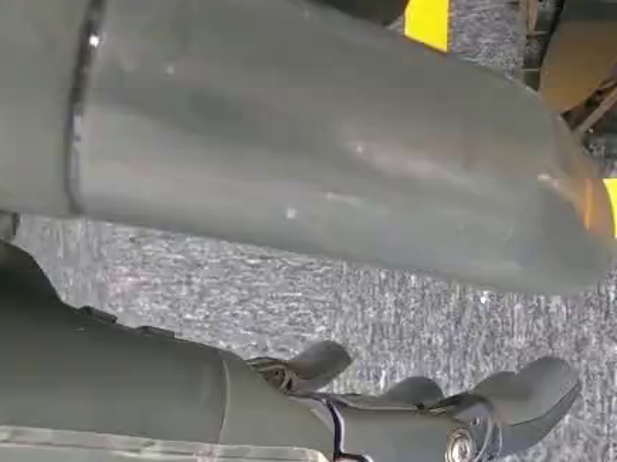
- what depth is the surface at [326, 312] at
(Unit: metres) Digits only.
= 0.797
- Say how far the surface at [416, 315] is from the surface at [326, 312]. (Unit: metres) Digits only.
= 0.131
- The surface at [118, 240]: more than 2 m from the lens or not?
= No.
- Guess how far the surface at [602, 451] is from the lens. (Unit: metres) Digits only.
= 0.570
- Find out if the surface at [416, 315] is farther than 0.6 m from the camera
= Yes.
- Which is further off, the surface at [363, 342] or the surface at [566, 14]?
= surface at [363, 342]
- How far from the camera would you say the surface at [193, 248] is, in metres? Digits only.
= 0.956
